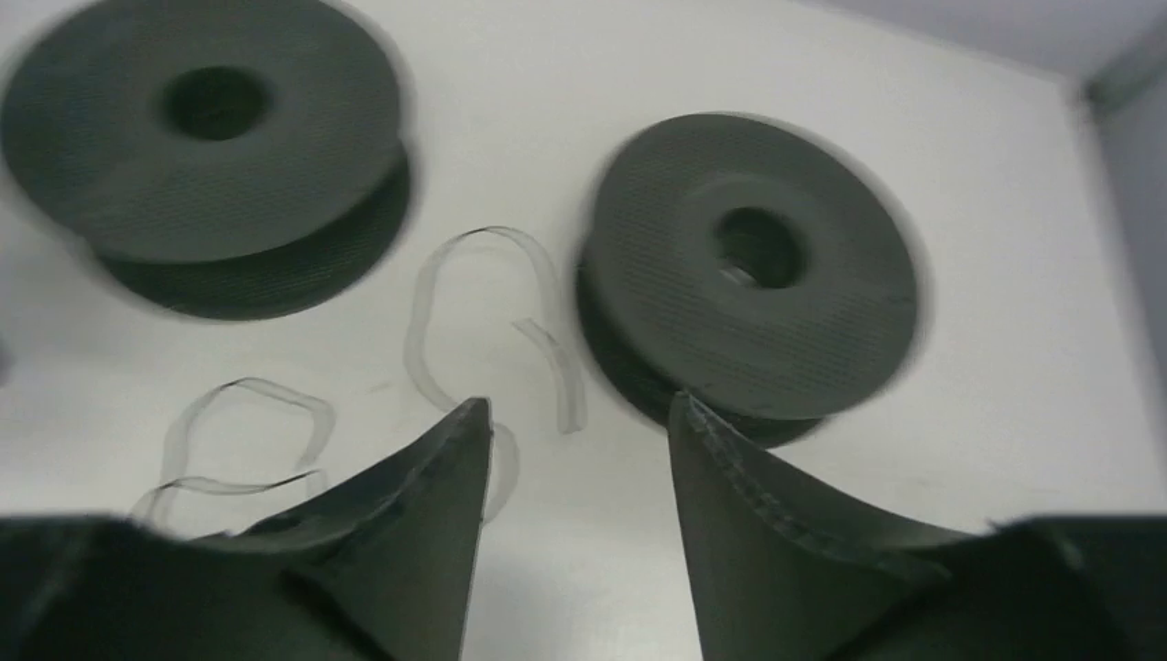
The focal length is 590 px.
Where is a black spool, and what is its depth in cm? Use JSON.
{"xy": [747, 295], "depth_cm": 31.1}
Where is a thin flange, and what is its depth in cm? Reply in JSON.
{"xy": [172, 193], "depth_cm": 28.7}
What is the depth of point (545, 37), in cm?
47.3
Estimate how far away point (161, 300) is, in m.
0.331
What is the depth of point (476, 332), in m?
0.352
